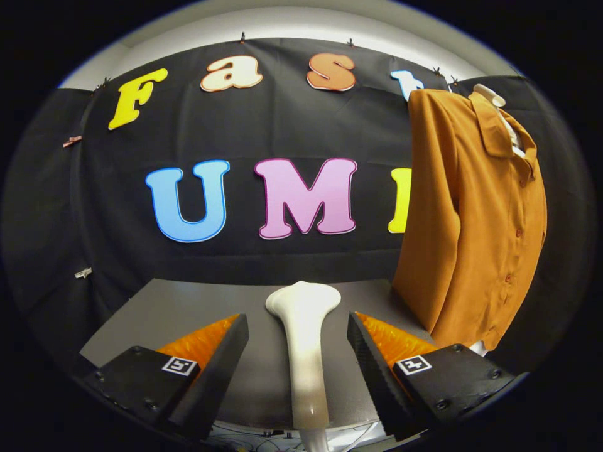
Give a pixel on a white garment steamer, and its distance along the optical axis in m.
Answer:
[304,351], 0.172 m

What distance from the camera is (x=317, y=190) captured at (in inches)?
28.05

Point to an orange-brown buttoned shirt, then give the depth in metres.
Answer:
(470, 220), 0.191 metres

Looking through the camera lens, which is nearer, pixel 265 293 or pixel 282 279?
pixel 265 293

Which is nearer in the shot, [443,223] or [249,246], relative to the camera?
[443,223]

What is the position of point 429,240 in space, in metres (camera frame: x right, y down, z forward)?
(0.161, 0.018, 0.221)

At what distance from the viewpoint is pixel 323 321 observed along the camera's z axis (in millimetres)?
273

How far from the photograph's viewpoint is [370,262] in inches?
32.23

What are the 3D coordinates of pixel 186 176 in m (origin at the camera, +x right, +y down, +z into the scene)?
(-0.398, -0.204, 0.620)

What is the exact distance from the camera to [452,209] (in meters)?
0.191

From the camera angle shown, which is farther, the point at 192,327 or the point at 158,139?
the point at 158,139

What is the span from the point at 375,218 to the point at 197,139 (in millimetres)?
748

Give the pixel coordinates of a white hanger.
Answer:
[490, 95]

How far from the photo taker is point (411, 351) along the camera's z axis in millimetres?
76

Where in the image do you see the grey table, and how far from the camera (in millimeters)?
[176, 308], 284 millimeters

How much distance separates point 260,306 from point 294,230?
44.7cm

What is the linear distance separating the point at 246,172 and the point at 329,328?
0.595 metres

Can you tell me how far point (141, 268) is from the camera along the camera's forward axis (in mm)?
661

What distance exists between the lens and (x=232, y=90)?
1.849ft

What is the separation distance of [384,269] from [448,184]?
0.730 meters

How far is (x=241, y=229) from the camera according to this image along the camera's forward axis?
27.75 inches
